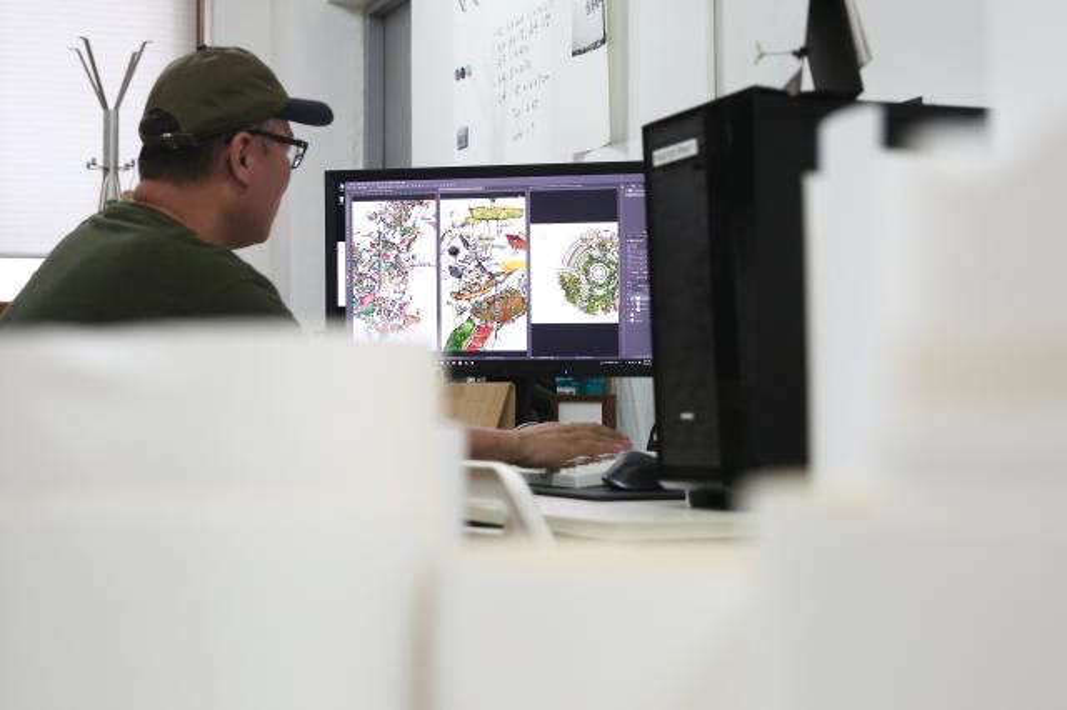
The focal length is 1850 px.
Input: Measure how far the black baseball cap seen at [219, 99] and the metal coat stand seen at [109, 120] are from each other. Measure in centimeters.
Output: Roughly 227.5 centimeters in a straight line.
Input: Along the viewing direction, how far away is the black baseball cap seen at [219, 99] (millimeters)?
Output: The depth is 2782 millimeters.
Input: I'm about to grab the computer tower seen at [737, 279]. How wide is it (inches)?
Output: Roughly 6.4 inches.
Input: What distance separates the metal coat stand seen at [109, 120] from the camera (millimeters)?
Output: 4946 millimeters from the camera.
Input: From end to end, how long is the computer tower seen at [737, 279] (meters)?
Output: I'd put the computer tower seen at [737, 279] at 0.447 meters.
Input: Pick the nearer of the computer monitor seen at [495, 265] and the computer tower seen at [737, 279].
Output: The computer tower, by the look of it.
